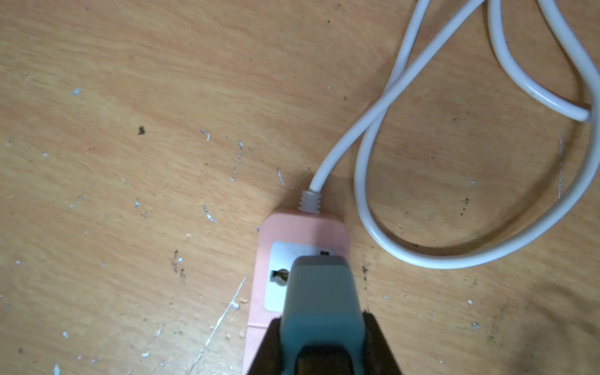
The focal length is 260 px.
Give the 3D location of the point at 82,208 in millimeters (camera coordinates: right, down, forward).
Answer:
(-134, 12, 170)

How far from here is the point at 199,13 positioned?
0.170 metres

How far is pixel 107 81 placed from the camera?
0.560ft

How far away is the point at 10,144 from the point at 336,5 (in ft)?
0.723

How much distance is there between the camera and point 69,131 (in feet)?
0.561

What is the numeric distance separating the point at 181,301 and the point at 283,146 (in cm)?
10.9

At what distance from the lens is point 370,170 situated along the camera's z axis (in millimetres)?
164

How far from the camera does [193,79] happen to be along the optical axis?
0.555 feet

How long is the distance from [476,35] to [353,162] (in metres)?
0.111

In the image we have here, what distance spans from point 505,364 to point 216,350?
0.596 ft

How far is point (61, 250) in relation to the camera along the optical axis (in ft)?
0.558

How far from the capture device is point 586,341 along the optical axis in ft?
0.529

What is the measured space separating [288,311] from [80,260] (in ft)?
0.524

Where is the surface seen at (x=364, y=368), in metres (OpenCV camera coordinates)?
(0.018, 0.045, 0.071)

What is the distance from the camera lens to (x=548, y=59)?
161 millimetres

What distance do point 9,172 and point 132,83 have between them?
90mm

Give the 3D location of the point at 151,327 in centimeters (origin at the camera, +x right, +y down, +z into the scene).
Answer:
(-9.1, 8.0, 16.8)

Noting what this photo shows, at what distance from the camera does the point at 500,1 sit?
0.162 metres
